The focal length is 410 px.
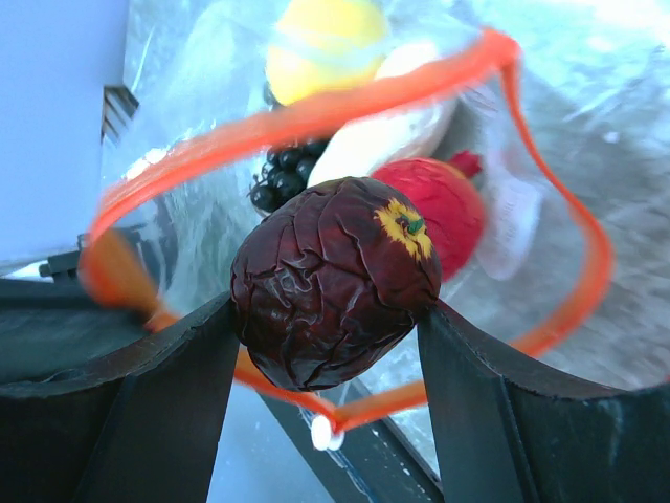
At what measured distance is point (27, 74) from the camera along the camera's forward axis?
1.624ft

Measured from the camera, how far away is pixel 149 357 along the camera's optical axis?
3.16 inches

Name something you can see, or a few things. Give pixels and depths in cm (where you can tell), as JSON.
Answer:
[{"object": "white slider", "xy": [325, 432]}, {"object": "yellow lemon", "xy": [319, 47], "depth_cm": 23.0}, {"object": "dark red wrinkled fruit", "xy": [330, 278], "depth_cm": 10.9}]

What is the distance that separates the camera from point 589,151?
0.202 m

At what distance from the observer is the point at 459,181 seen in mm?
194

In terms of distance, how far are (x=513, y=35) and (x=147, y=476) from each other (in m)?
0.243

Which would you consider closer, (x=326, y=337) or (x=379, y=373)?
(x=326, y=337)

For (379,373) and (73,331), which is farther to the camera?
(379,373)

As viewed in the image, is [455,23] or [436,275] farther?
[455,23]

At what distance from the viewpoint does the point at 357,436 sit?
368 mm

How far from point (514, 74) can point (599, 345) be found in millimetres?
151

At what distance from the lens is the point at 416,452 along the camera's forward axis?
0.069m

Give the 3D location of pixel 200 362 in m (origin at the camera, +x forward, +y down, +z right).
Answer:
(0.084, 0.023, -0.029)

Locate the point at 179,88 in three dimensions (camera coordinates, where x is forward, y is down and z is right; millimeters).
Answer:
(449, -177, -180)

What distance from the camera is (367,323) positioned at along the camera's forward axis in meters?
0.110

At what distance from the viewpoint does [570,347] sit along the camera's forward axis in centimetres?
22.9

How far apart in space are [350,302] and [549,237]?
0.161m

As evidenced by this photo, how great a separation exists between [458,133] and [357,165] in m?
0.065
